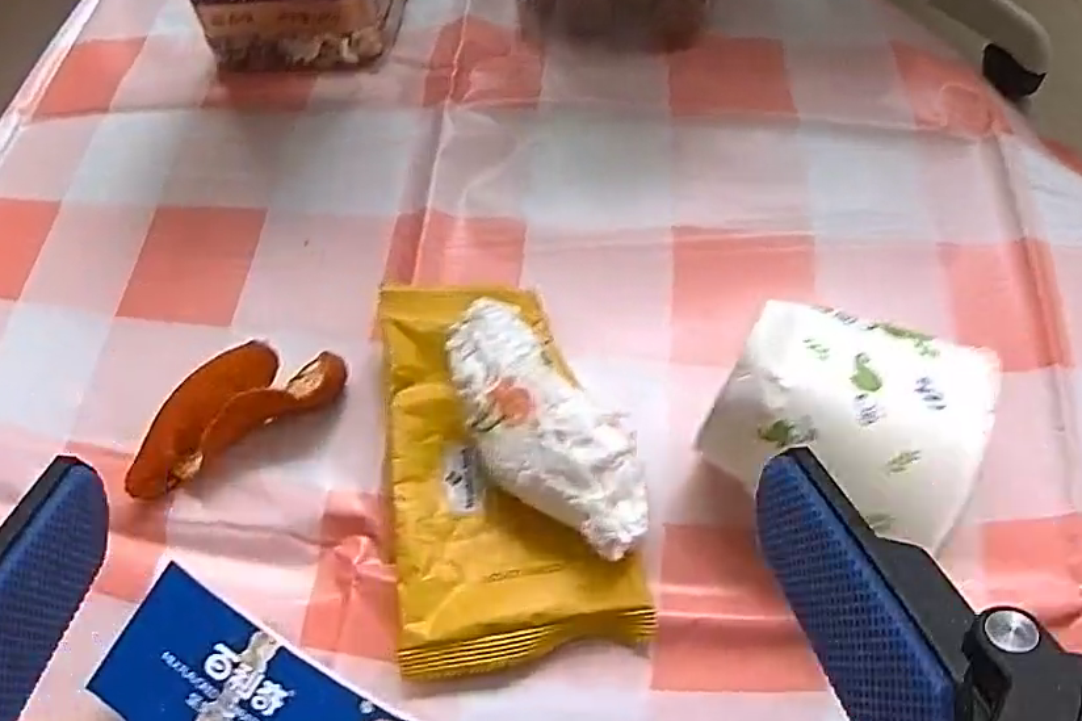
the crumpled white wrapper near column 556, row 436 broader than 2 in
no
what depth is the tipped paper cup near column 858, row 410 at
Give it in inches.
7.9 in
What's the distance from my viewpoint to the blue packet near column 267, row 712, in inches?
8.1 in
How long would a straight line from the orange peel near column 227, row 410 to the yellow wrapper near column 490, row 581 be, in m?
0.106 m
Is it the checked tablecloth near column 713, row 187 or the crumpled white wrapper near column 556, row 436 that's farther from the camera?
the checked tablecloth
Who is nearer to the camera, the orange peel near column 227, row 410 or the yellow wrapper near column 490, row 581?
the yellow wrapper
